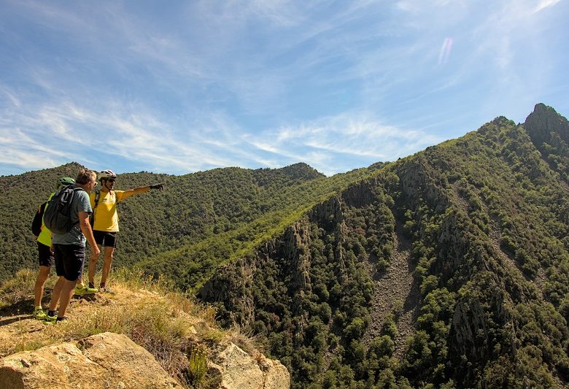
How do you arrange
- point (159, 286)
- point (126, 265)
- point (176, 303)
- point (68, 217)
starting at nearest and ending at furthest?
point (68, 217), point (176, 303), point (159, 286), point (126, 265)

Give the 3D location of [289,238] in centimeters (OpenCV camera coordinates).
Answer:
(107, 988, 7819)

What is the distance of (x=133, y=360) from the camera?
13.1 ft

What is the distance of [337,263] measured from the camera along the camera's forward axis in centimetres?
7881

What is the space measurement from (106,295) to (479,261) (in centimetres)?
6839

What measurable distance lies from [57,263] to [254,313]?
65675mm

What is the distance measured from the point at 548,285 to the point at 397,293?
2618 cm

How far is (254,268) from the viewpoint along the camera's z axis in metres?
72.3

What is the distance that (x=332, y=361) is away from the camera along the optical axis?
197 feet

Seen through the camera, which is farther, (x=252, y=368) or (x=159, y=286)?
(x=159, y=286)

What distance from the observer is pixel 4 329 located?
5.00 metres

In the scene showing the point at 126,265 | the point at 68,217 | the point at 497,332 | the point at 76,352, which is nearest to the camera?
the point at 76,352

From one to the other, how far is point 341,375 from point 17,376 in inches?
2405

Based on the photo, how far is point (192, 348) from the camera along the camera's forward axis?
5.16 meters

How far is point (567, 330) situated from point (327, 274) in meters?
42.1

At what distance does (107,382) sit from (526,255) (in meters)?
80.7

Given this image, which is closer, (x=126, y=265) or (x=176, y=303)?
(x=176, y=303)

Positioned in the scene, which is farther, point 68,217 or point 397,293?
point 397,293

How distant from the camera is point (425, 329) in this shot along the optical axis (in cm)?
6069

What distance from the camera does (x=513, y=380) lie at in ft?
154

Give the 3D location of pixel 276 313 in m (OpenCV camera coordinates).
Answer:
(-1.54, 23.95, 69.75)

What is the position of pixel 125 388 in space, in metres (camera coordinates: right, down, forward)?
(-1.69, 2.06, 3.68)

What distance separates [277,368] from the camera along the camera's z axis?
630 cm
